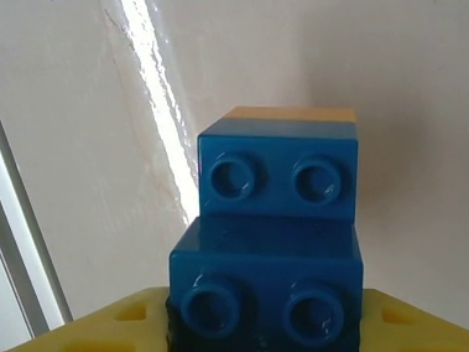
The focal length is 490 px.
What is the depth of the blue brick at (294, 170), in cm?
9.1
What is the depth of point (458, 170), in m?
0.16
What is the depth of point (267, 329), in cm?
7.6
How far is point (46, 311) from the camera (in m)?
0.21
